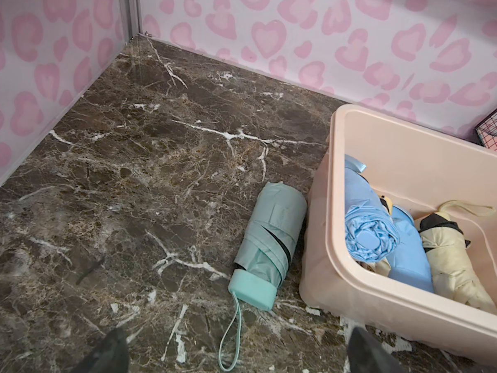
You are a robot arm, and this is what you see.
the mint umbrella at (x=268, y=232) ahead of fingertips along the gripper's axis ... 220 mm
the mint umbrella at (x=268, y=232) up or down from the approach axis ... down
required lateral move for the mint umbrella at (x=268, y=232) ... right
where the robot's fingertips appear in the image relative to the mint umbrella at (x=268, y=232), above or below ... below
